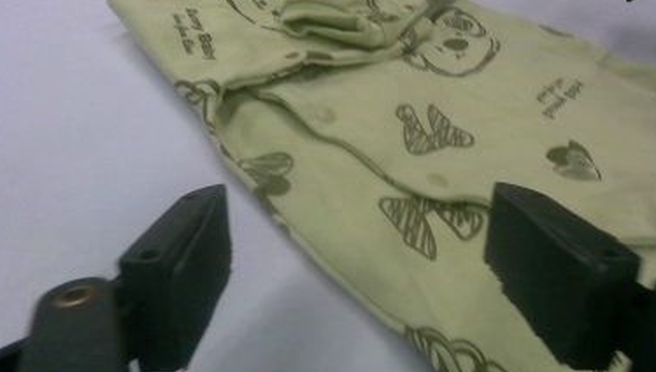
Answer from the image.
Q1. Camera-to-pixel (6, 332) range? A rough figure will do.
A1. roughly 0.12 m

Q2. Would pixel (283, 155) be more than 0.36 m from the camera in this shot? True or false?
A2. false

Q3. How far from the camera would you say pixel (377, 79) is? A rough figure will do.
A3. roughly 0.21 m

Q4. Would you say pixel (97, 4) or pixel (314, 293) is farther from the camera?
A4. pixel (97, 4)

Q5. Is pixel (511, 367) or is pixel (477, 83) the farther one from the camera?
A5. pixel (477, 83)

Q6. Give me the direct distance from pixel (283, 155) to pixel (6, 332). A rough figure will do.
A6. roughly 0.11 m

